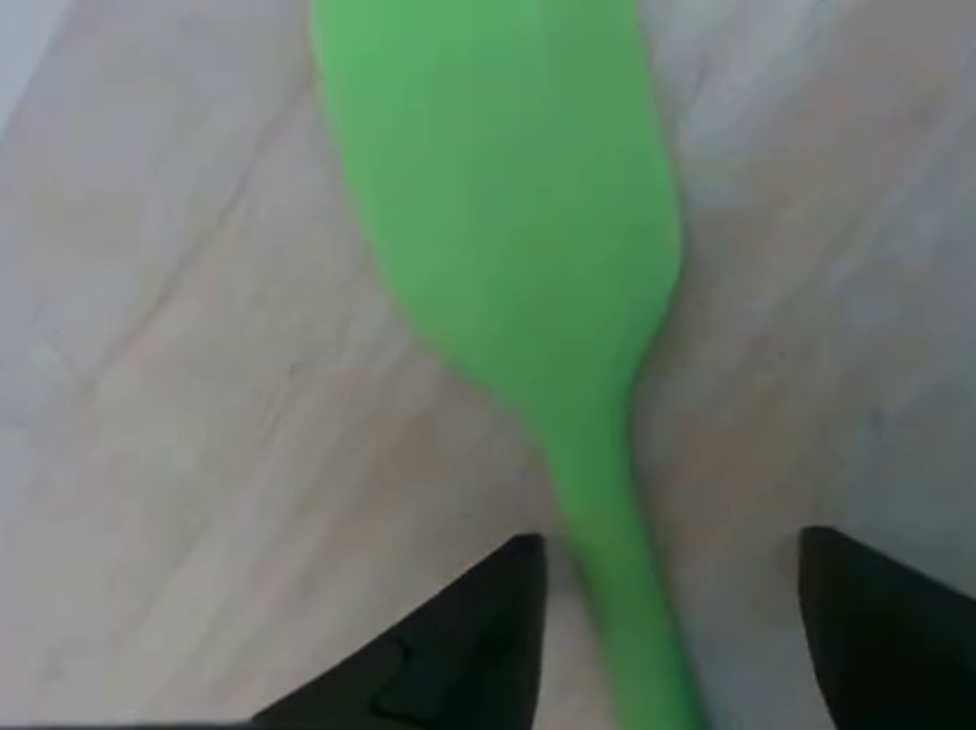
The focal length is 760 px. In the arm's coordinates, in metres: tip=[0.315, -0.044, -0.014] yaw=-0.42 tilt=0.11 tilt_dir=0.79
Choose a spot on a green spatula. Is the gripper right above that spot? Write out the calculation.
Green spatula: pixel (521, 232)
Spot straight below the gripper: (664, 556)
Error right in the picture ≈ -0.019 m
Error up in the picture ≈ 0.046 m
Picture right, in the arm's axes = (cos(yaw), sin(yaw)) = (cos(-0.42), sin(-0.42)) = (0.913, -0.408)
Picture up, in the arm's axes = (-sin(yaw), cos(yaw)) = (0.408, 0.913)
Move = error right × picture right + error up × picture up = -0.019 × (0.913, -0.408) + 0.046 × (0.408, 0.913) = (0.001, 0.050) m
Goal = tip + move = (0.315, -0.044) + (0.001, 0.050) = (0.316, 0.006) m
Distance to move = √(0.001² + 0.050²) = 0.050 m
Lined up (within 0.02 m)? 0.050 ≥ 0.02, so no
